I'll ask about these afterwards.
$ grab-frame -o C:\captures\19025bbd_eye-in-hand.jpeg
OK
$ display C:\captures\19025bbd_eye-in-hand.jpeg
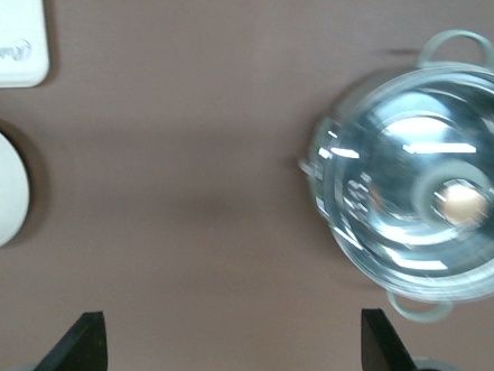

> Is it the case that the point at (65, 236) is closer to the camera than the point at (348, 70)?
Nope.
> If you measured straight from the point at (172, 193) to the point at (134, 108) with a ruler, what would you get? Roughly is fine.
About 5 inches, straight-line.
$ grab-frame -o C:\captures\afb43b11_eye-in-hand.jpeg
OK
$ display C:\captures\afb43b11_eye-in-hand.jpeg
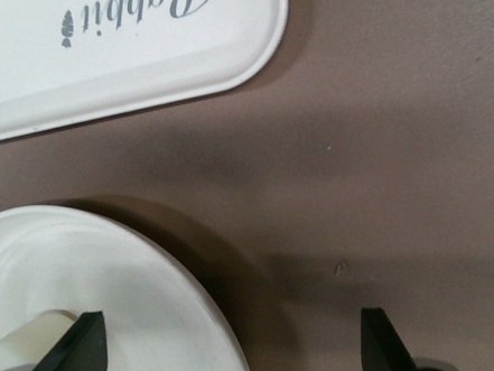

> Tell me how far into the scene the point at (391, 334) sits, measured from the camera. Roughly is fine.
It's 5 inches away.
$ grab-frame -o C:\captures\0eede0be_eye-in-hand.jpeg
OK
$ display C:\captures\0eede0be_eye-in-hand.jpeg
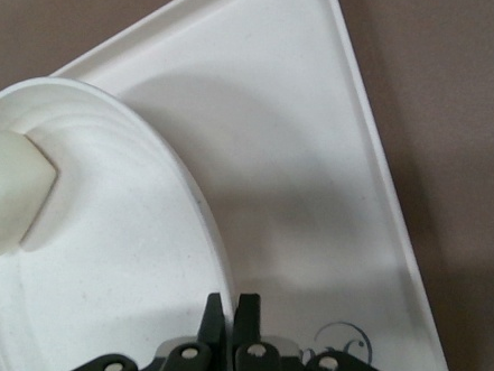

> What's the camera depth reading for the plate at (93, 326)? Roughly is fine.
About 9 inches.
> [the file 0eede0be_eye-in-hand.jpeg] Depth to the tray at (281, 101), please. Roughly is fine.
Maybe 7 inches.
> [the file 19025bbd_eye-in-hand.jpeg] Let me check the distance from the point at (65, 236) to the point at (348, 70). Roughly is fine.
approx 18 inches
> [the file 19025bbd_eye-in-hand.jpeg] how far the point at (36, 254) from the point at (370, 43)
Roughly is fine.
approx 22 inches
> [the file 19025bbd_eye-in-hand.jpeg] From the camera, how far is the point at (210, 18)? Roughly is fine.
Somewhere near 21 inches.
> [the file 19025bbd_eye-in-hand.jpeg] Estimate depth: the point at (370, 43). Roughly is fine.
21 inches from the camera.
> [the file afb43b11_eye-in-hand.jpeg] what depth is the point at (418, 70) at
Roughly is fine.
It's roughly 6 inches from the lens.
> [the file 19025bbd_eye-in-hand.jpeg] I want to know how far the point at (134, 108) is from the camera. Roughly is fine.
Depth: 23 inches.
